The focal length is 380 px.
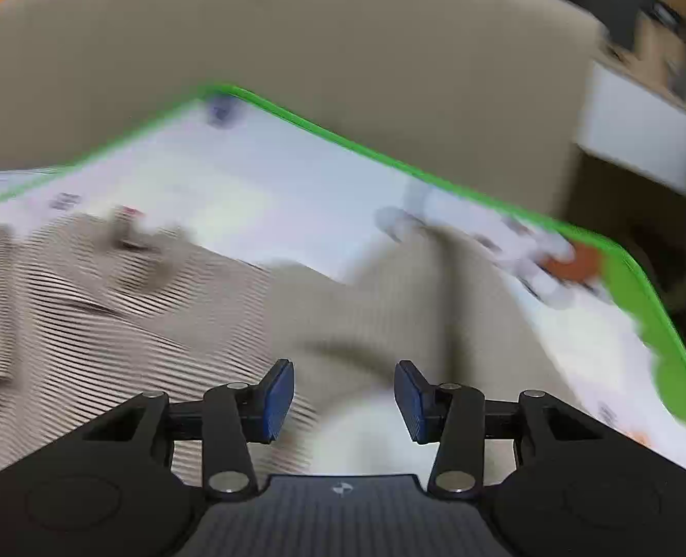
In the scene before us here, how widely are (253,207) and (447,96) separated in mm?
274

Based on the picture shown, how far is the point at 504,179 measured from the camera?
18.90 inches

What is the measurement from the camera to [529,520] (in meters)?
0.044

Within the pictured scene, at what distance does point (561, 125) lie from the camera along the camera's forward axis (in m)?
0.433

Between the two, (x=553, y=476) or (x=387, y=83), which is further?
(x=387, y=83)

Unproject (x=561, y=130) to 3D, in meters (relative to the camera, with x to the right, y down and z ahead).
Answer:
(0.298, -0.203, 0.437)

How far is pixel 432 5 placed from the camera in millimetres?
369

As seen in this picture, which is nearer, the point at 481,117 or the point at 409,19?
the point at 409,19

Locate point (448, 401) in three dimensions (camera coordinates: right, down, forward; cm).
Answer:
(2.8, 3.2, 9.4)

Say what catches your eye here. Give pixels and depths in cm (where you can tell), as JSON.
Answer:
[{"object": "green-edged play mat", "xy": [286, 176], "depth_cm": 42.0}, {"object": "beige striped garment", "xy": [96, 321]}]

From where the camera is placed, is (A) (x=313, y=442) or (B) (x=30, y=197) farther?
(B) (x=30, y=197)

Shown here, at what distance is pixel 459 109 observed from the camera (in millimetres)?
436

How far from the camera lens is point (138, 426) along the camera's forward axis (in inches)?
2.75

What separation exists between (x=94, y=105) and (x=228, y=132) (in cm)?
23.6

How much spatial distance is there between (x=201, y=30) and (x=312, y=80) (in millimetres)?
165

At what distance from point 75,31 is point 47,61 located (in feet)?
0.242

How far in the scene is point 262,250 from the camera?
335 mm

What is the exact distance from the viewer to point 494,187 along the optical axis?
1.600 ft
